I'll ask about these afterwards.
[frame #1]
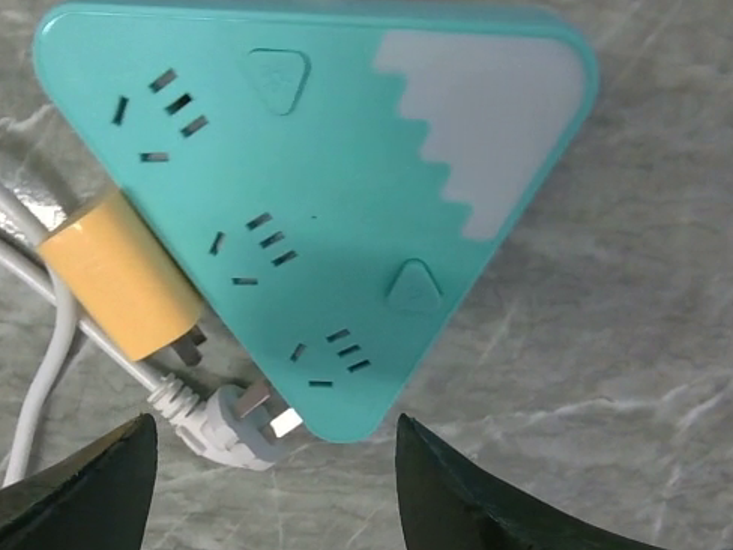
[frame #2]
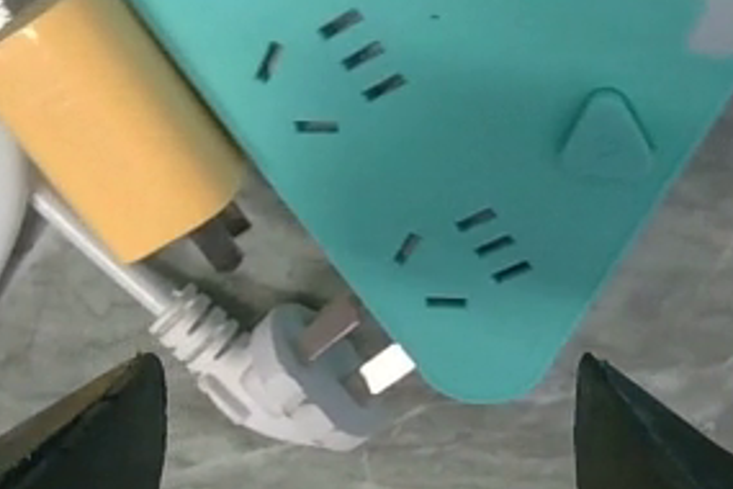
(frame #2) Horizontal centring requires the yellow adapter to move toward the right.
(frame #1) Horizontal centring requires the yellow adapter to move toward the right.
